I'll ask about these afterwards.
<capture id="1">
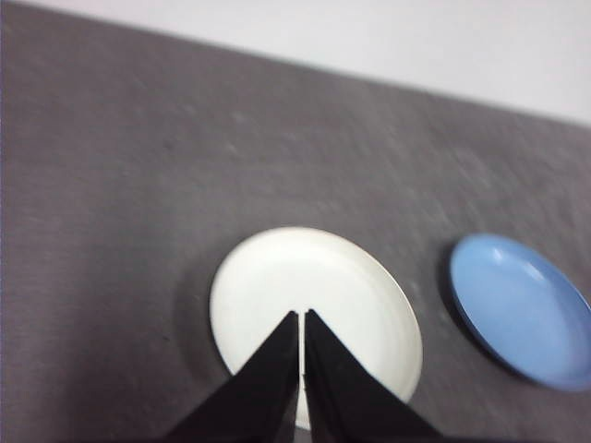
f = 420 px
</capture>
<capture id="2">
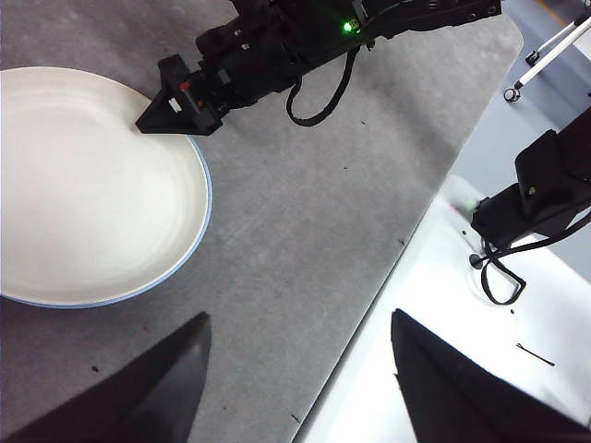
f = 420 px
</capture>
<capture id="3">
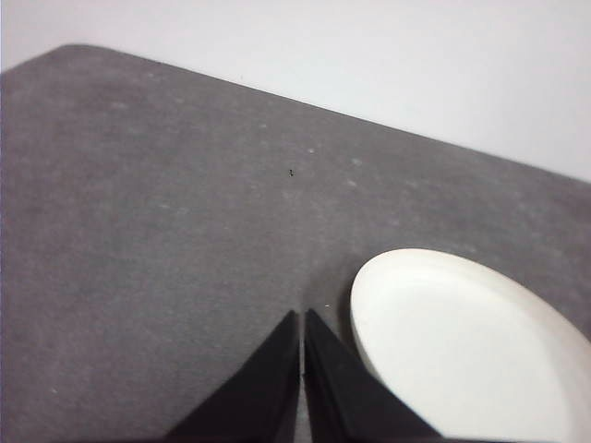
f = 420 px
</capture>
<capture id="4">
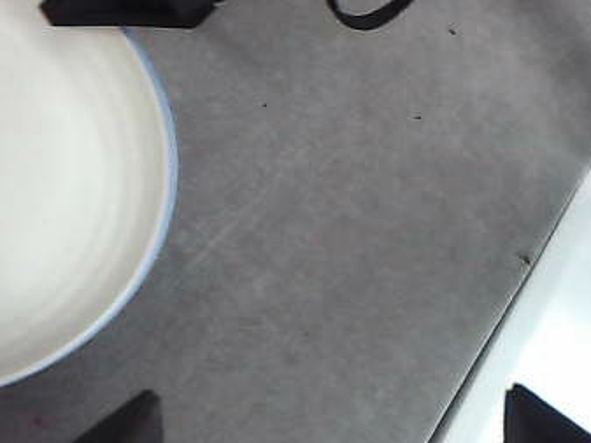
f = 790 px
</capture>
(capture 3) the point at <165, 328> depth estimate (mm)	253
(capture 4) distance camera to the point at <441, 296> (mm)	429
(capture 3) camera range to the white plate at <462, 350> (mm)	314
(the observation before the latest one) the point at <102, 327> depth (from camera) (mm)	242
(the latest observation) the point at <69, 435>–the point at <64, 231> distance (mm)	83
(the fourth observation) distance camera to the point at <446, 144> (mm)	476
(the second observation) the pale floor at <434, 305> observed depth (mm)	449
